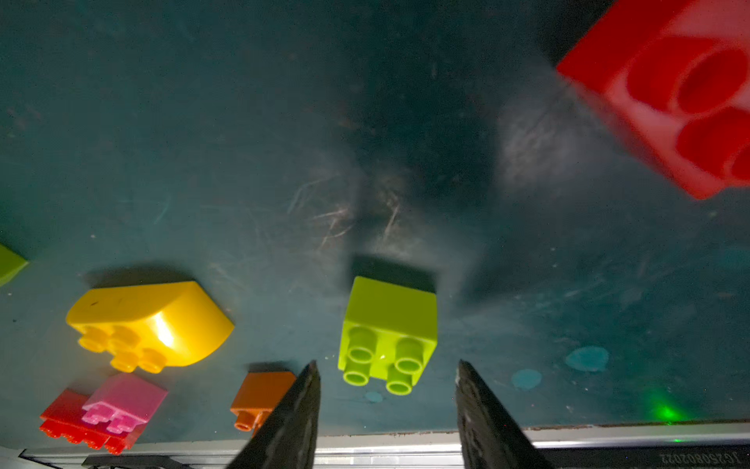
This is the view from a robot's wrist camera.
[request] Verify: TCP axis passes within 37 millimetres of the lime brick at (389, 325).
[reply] yep
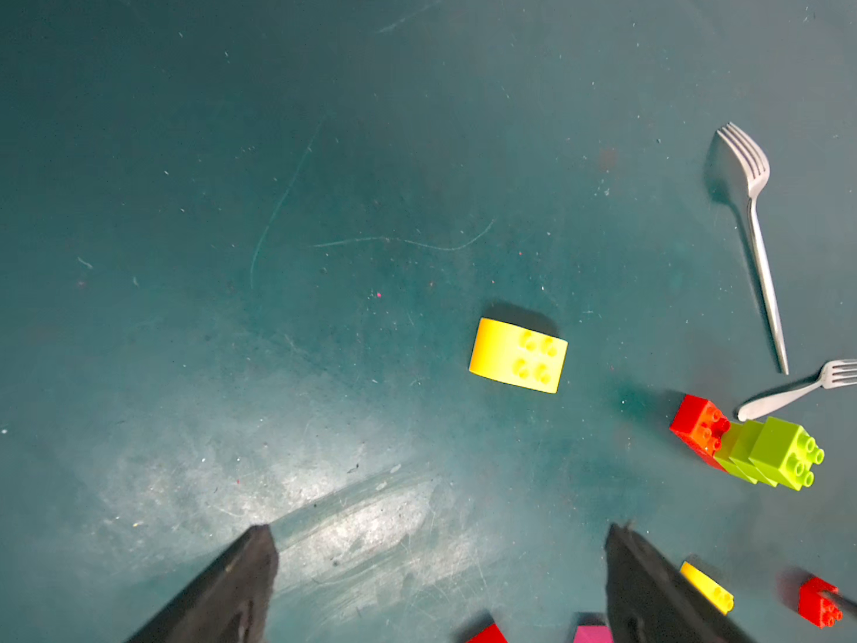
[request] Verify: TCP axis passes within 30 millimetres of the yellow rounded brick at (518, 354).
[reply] nope
